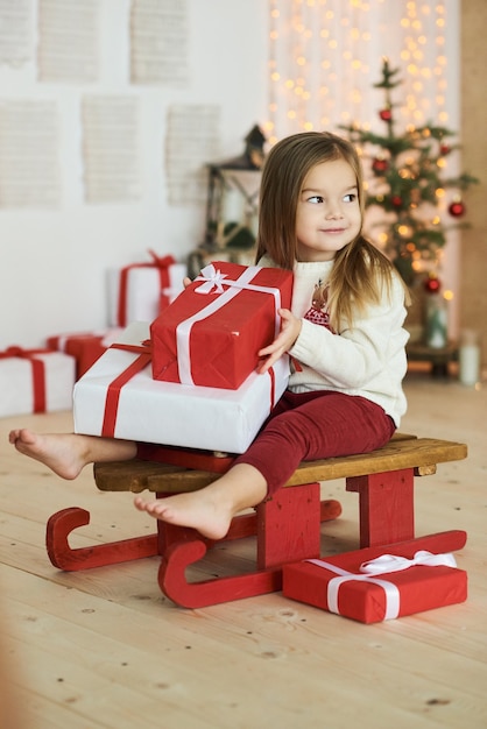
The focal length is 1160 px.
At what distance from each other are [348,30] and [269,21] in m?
0.35

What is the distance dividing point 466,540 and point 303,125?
109 inches

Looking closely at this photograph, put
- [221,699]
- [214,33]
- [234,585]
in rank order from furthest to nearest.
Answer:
1. [214,33]
2. [234,585]
3. [221,699]

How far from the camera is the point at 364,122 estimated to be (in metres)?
4.85

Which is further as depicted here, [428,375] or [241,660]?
[428,375]

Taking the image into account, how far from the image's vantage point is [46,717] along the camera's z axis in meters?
1.50

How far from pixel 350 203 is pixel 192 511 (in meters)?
0.74

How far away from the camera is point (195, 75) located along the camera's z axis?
4.49 metres

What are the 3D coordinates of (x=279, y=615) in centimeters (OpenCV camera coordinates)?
(6, 41, 189)

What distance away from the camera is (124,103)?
430 centimetres

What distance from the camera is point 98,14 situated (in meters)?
4.20

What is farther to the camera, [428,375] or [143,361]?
[428,375]

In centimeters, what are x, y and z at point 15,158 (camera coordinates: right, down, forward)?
(-80, -72, 406)

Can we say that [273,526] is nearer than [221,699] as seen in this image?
No

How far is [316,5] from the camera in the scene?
15.3 feet

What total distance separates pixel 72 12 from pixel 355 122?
126cm

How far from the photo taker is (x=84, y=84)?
420 centimetres

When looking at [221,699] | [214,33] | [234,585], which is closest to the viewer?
[221,699]

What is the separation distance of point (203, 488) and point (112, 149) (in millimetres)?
2599

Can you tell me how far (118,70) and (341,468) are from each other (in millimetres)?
2646

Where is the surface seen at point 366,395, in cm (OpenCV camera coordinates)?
(23, 6, 221)

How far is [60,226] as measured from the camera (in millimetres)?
4215

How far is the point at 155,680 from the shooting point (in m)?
1.61
